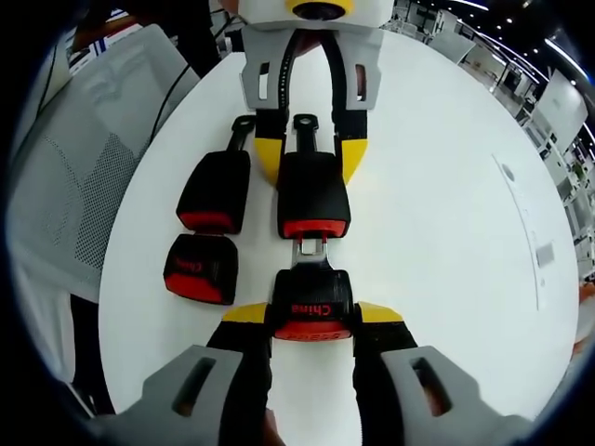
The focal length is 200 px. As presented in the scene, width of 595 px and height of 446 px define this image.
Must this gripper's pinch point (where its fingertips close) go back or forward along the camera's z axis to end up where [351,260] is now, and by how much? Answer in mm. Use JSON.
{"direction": "forward", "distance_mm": 23}

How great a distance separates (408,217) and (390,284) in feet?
0.221

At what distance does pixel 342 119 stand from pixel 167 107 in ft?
1.099

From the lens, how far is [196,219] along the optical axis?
0.132m

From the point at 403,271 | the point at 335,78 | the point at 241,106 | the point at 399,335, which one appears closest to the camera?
the point at 399,335

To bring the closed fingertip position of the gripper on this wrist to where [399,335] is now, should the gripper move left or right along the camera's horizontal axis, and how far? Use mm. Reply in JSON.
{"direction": "right", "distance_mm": 38}

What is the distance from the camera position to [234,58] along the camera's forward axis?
0.366 metres

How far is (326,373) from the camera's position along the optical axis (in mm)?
109

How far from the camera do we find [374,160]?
19.9 centimetres

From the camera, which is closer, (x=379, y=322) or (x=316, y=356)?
(x=379, y=322)

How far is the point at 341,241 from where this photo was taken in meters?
0.155

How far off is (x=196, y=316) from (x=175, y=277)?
1.50 inches

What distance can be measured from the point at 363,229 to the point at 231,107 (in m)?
0.247

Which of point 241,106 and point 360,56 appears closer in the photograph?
point 360,56

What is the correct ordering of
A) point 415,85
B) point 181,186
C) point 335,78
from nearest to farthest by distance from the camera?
1. point 335,78
2. point 181,186
3. point 415,85

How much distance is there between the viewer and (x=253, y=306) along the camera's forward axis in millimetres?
98

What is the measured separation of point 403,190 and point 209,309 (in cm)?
20.5

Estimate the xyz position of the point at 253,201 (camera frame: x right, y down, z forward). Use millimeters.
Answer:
(-44, -18, 169)

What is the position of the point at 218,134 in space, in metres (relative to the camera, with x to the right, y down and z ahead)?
(-0.106, -0.108, 0.212)

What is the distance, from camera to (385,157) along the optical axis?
20.2 centimetres

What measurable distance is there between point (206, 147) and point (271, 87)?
0.424 ft

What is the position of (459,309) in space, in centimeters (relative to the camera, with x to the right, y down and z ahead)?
(14.5, 8.2, 12.7)

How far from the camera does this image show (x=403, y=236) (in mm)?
159

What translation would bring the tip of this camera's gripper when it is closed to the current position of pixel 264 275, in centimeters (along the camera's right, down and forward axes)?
(-3.3, -2.2, 1.5)

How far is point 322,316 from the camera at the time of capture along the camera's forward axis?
4.11 inches

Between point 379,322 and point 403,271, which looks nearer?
point 379,322

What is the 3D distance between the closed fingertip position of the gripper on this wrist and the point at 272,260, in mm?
47
